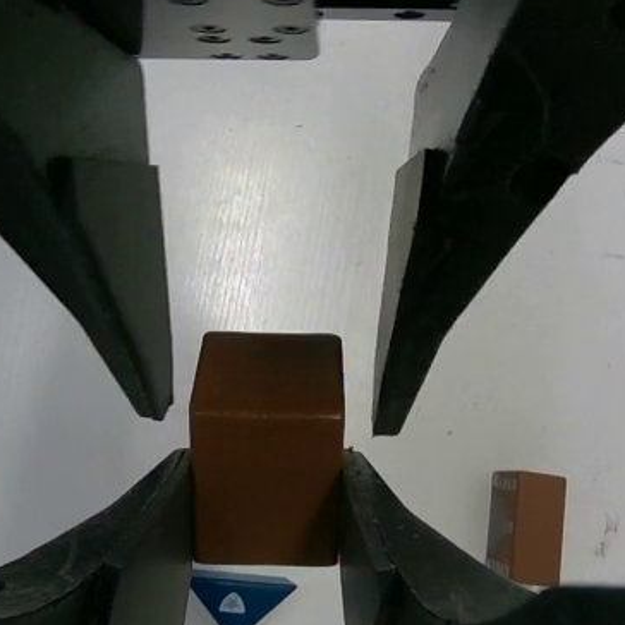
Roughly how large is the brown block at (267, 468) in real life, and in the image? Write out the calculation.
True span ~ 4.8 cm
Edge pixels: (267, 335), (267, 564)
Apparent span = 564 - 335 = 229 px
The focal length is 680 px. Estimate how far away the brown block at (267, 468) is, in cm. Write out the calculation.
Distance from the camera = focal length * true span / apparent span = 680 * 4.8 / 229 = 14.3 cm
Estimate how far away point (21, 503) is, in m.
0.340
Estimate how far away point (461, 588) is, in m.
0.075
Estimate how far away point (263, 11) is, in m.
0.110
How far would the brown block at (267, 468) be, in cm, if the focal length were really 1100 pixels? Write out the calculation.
Distance from the camera = focal length * true span / apparent span = 1100 * 4.8 / 229 = 23.1 cm
